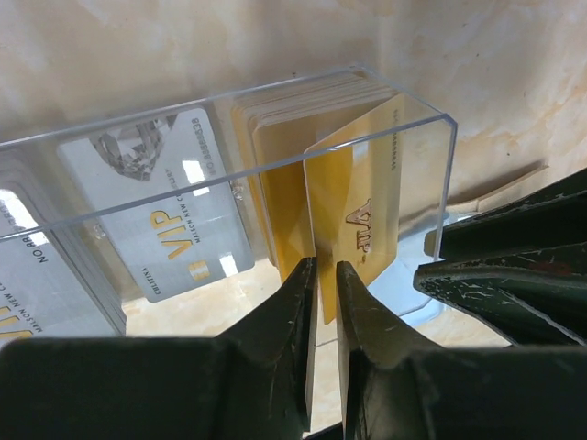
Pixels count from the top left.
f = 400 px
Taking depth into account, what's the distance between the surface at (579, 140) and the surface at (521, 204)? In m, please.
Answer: roughly 0.158 metres
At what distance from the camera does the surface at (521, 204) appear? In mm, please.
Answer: Roughly 133 millimetres from the viewpoint.
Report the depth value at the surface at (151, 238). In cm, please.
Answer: Close to 18.1 centimetres.
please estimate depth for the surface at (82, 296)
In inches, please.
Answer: It's roughly 6.2 inches from the lens.
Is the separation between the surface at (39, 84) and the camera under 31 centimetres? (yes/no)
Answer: Yes
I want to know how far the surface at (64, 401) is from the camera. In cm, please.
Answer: Roughly 3.2 centimetres.
